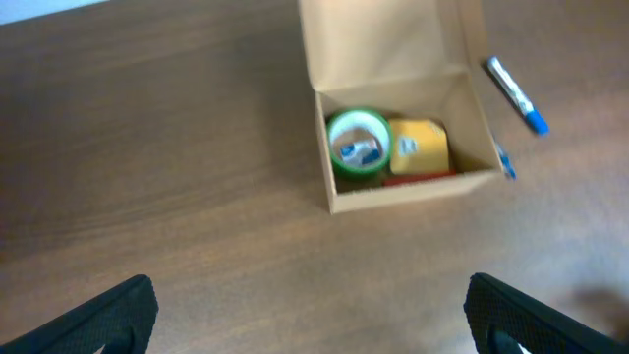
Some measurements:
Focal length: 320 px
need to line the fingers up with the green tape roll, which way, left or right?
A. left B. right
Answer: B.
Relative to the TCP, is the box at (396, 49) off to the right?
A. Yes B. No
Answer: A.
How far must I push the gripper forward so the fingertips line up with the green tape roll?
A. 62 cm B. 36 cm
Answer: B.
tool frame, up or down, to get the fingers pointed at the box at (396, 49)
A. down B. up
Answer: B.
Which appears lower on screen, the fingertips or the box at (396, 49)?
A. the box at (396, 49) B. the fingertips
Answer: B.
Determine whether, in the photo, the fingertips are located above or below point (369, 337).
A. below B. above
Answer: B.
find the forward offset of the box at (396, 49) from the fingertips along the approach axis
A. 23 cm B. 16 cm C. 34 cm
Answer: C.
